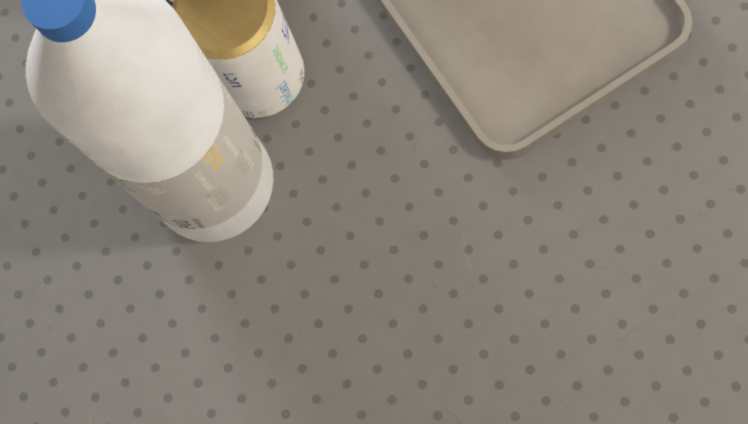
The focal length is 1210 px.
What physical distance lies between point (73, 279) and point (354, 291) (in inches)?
7.81

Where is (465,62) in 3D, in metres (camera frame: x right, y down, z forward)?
(0.064, -0.105, 0.851)

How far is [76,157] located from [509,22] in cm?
32.4

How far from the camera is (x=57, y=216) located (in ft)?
2.814

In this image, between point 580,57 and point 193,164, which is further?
point 580,57

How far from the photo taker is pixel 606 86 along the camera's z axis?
0.819 meters

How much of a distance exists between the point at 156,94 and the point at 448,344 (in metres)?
0.294

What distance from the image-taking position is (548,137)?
828 mm

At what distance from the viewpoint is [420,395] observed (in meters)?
0.800

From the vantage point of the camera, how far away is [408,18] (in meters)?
0.863

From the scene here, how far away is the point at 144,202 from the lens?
2.475 ft

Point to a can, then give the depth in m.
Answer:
(247,50), 0.745 m

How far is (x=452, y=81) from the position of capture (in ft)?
2.783

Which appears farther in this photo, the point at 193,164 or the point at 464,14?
the point at 464,14

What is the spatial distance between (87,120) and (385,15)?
1.043 ft

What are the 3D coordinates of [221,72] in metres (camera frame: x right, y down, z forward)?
(-0.097, -0.089, 0.770)

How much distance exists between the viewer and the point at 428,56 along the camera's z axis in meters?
0.838

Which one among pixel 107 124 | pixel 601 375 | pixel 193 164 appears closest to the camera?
pixel 107 124
